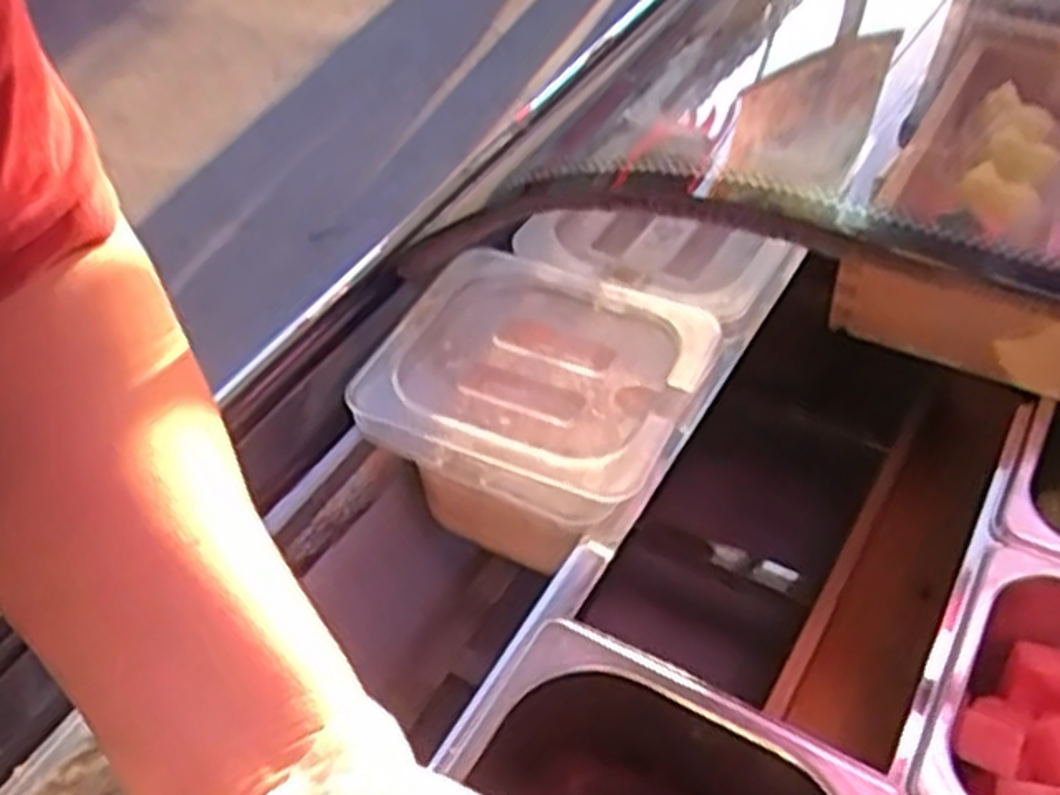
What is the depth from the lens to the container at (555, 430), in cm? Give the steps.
Edge pixels: (593, 277), (447, 530)
Real size across the line of sight ≈ 17.2 cm
Size in pixels = sqrt((593 - 447)^2 + (530 - 277)^2) = 292 px
Focal length ≈ 1070 px
Depth = focal length * real size / size in pixels = 1070 * 17.2 / 292 = 63.0 cm
